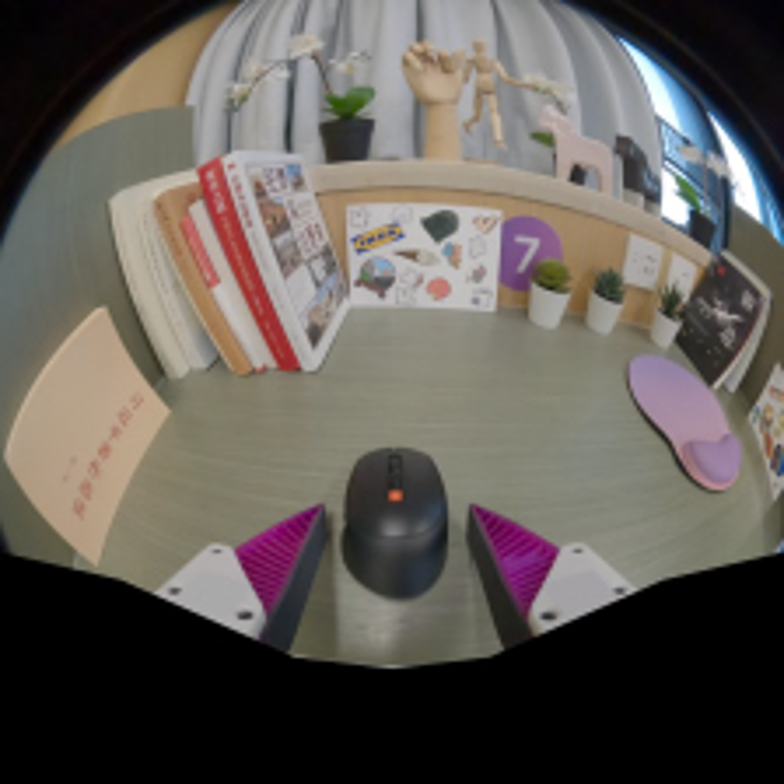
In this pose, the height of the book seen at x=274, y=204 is 23.2 cm.
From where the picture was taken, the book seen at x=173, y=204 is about 19.2 cm away.
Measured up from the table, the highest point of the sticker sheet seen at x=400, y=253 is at 13.9 cm.
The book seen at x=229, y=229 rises 23.1 cm from the table.
